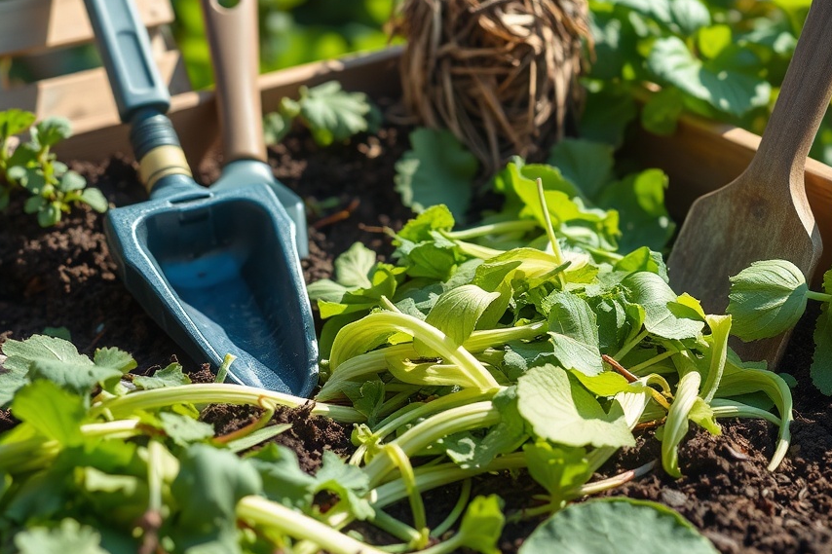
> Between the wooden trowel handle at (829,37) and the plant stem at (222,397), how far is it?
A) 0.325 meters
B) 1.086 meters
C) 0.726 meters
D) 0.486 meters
A)
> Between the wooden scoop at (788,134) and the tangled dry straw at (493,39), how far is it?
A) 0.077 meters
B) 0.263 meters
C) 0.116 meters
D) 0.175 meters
D)
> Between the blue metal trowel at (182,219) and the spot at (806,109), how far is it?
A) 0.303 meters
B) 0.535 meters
A)
